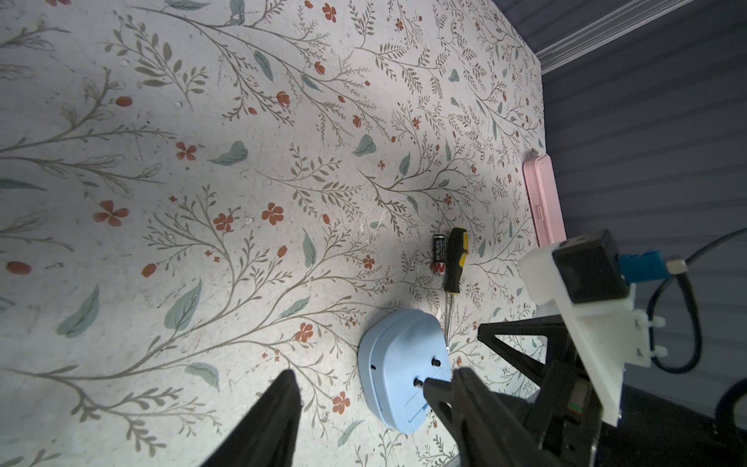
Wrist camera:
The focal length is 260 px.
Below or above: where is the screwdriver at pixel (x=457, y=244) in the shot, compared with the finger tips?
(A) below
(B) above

(B)

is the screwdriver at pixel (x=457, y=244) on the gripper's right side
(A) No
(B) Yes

(B)

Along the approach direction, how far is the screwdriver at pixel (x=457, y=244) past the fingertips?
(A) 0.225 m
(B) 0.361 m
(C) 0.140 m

(A)

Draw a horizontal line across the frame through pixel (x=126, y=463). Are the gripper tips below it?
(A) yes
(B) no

(B)

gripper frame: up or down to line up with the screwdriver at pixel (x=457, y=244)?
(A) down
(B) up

(A)

